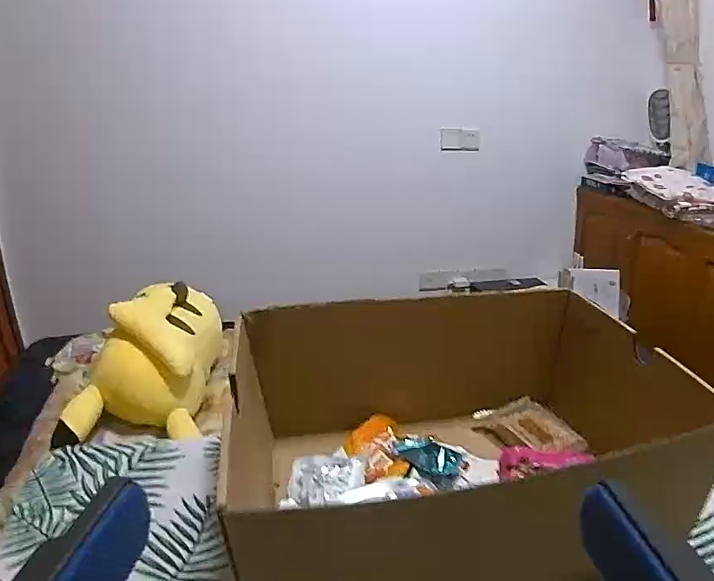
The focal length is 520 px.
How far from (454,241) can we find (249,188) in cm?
89.0

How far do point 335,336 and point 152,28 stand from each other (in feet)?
5.91

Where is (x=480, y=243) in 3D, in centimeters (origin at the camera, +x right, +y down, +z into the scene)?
(54.2, -21.1, 222.3)

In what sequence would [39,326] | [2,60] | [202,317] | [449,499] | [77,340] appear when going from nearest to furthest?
[449,499]
[202,317]
[77,340]
[2,60]
[39,326]

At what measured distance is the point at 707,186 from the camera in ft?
5.26

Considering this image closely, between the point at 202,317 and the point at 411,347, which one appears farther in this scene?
the point at 202,317

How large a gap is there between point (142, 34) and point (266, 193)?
0.82 metres

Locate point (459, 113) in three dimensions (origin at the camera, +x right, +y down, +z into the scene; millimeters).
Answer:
(413, -734, 2013)

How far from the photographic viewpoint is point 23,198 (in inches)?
70.12

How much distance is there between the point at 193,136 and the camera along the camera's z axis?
1.86 meters

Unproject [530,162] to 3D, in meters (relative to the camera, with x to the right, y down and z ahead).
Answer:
(0.754, -0.570, 2.133)

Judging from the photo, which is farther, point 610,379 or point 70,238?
point 70,238

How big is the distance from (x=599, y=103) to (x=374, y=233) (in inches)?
47.95

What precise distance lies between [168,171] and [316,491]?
180.1cm

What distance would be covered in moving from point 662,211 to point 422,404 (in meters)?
1.60

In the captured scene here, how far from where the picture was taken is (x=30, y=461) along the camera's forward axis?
70.4 centimetres

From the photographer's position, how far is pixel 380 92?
193.7 centimetres

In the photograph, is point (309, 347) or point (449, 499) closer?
point (449, 499)

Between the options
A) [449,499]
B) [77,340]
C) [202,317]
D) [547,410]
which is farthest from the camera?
[77,340]

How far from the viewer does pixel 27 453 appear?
2.390 feet

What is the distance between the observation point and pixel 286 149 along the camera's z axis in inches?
76.63

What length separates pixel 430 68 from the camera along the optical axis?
6.348 ft

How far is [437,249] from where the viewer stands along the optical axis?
2197mm
